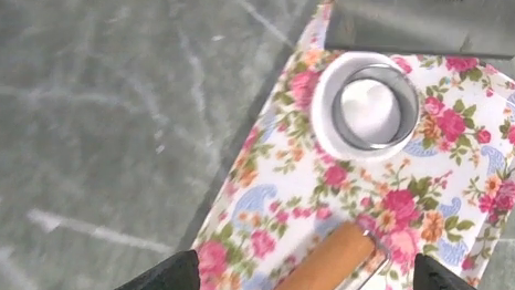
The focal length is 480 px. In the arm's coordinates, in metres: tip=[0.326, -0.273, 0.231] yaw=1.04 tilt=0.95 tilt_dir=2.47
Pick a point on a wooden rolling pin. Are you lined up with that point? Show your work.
Wooden rolling pin: pixel (344, 251)
Going straight down, the gripper lands at: (261, 242)
Error right in the picture ≈ 0.057 m
Error up in the picture ≈ -0.005 m
Picture right, in the arm's axes = (cos(yaw), sin(yaw)) = (cos(1.04), sin(1.04)) = (0.506, 0.862)
Picture up, in the arm's axes = (-sin(yaw), cos(yaw)) = (-0.862, 0.506)
Move = error right × picture right + error up × picture up = 0.057 × (0.506, 0.862) + (-0.005) × (-0.862, 0.506) = (0.033, 0.047) m
New position = tip + move = (0.326, -0.273) + (0.033, 0.047) = (0.359, -0.226) m
Distance to move = √(0.033² + 0.047²) = 0.057 m
Lined up (within 0.02 m)? 0.057 ≥ 0.02, so no
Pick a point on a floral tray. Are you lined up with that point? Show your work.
Floral tray: pixel (431, 198)
Going straight down, the gripper lands at: (261, 242)
Error right in the picture ≈ 0.136 m
Error up in the picture ≈ 0.037 m
Picture right, in the arm's axes = (cos(yaw), sin(yaw)) = (cos(1.04), sin(1.04)) = (0.506, 0.862)
Picture up, in the arm's axes = (-sin(yaw), cos(yaw)) = (-0.862, 0.506)
Move = error right × picture right + error up × picture up = 0.136 × (0.506, 0.862) + 0.037 × (-0.862, 0.506) = (0.037, 0.136) m
New position = tip + move = (0.326, -0.273) + (0.037, 0.136) = (0.363, -0.137) m
Distance to move = √(0.037² + 0.136²) = 0.141 m
Lined up (within 0.02 m)? 0.141 ≥ 0.02, so no
